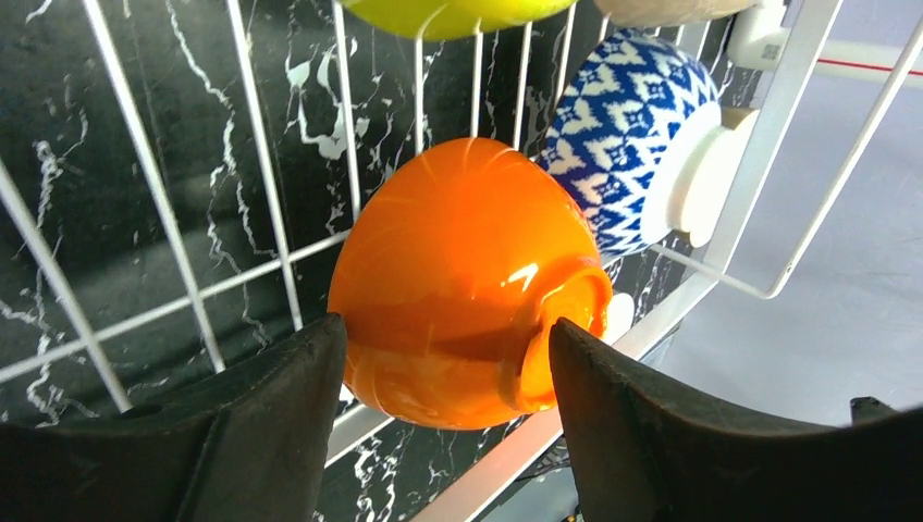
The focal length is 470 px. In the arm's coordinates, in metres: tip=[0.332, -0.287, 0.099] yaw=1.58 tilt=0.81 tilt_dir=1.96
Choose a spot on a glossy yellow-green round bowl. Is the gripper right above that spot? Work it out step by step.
Glossy yellow-green round bowl: pixel (425, 24)
Spot straight below the gripper: (445, 321)
Offset right in the picture: about 0.015 m, after correcting for the viewing angle (in raw pixels, the point is left of the landing spot)
Offset up in the picture: about 0.081 m
Picture right, in the arm's axes = (cos(yaw), sin(yaw)) = (cos(1.58), sin(1.58)) = (-0.009, 1.000)
Picture up, in the arm's axes = (-sin(yaw), cos(yaw)) = (-1.000, -0.009)
Move = offset right * picture right + offset up * picture up = 0.015 * (-0.009, 1.000) + 0.081 * (-1.000, -0.009) = (-0.081, 0.014) m
New position = tip + move = (0.332, -0.287) + (-0.081, 0.014) = (0.251, -0.273) m
Length of the move = sqrt((-0.081)^2 + 0.014^2) = 0.082 m
Lined up (within 0.02 m)? 0.082 >= 0.02, so no
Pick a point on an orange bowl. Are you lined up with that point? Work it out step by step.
Orange bowl: pixel (469, 260)
Spot straight below the gripper: (445, 321)
Offset right in the picture: about 0.001 m
Offset up in the picture: about 0.026 m
Picture right, in the arm's axes = (cos(yaw), sin(yaw)) = (cos(1.58), sin(1.58)) = (-0.009, 1.000)
Picture up, in the arm's axes = (-sin(yaw), cos(yaw)) = (-1.000, -0.009)
Move = offset right * picture right + offset up * picture up = 0.001 * (-0.009, 1.000) + 0.026 * (-1.000, -0.009) = (-0.026, 0.001) m
New position = tip + move = (0.332, -0.287) + (-0.026, 0.001) = (0.306, -0.286) m
Length of the move = sqrt((-0.026)^2 + 0.001^2) = 0.026 m
Lined up (within 0.02 m)? 0.026 >= 0.02, so no
